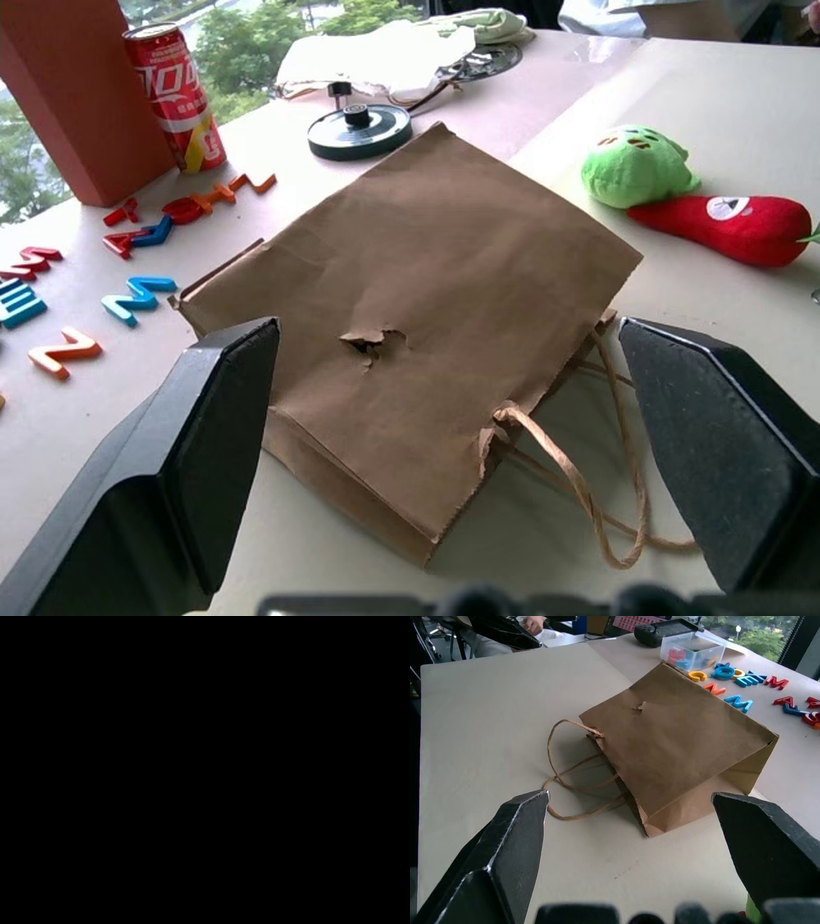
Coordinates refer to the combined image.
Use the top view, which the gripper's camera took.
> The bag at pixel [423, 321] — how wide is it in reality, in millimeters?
Around 141 millimeters across.
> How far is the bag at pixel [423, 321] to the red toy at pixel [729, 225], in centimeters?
My estimate is 23.1 centimeters.
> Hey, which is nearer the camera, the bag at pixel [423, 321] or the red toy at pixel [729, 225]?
It's the bag.
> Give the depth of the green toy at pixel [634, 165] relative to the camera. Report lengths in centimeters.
Roughly 35.7 centimeters.
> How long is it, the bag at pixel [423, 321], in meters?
Looks like 0.201 meters.
